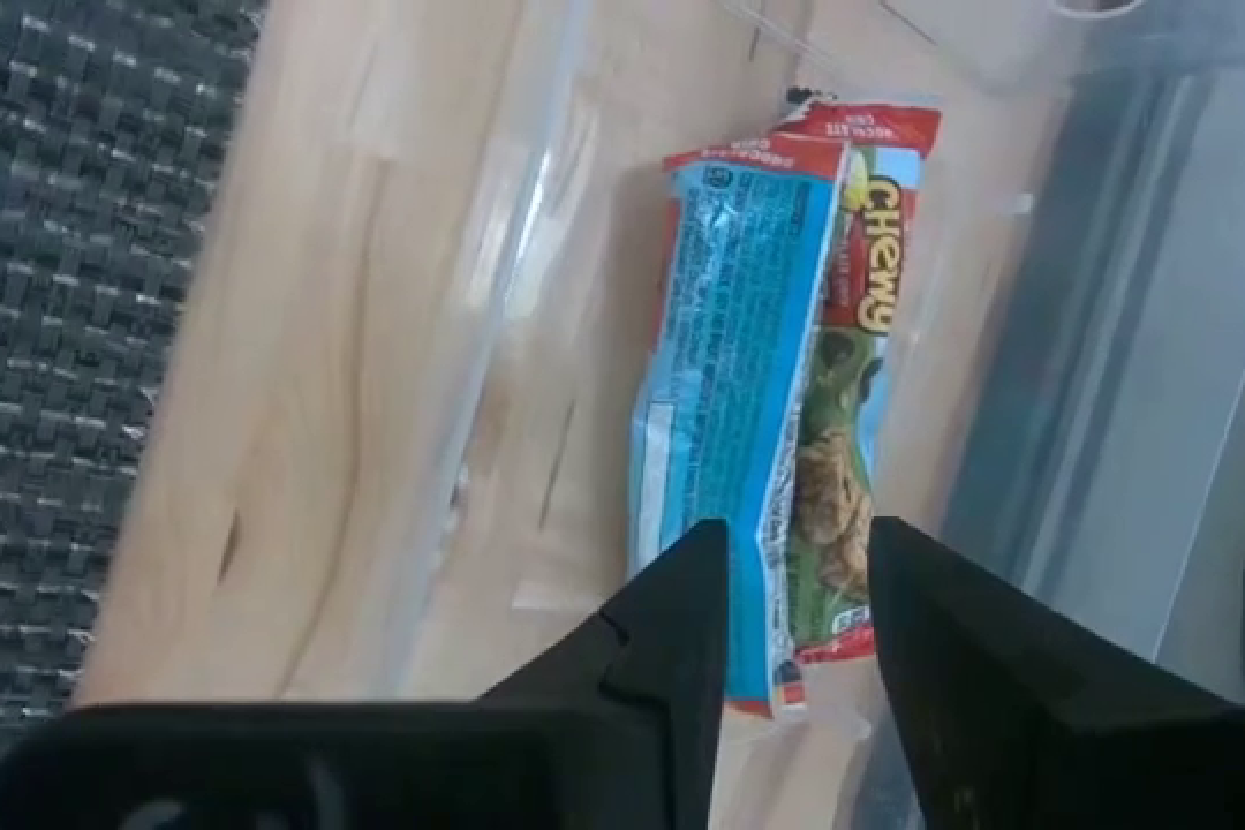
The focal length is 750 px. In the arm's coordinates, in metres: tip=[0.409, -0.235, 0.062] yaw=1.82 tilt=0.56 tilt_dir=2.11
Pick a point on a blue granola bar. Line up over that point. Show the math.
Blue granola bar: at (725, 367)
Going straight down, the gripper lands at: (650, 465)
Gap right in the picture ≈ 0.013 m
Gap up in the picture ≈ 0.020 m
Picture right, in the arm's axes = (cos(yaw), sin(yaw)) = (cos(1.82), sin(1.82)) = (-0.247, 0.969)
Picture up, in the arm's axes = (-sin(yaw), cos(yaw)) = (-0.969, -0.247)
Move = gap right × picture right + gap up × picture up = 0.013 × (-0.247, 0.969) + 0.020 × (-0.969, -0.247) = (-0.023, 0.008) m
Target = tip + move = (0.409, -0.235) + (-0.023, 0.008) = (0.386, -0.227) m
Distance to move = √((-0.023)² + 0.008²) = 0.024 m
Lined up already (within 0.02 m)? 0.024 ≥ 0.02, so no
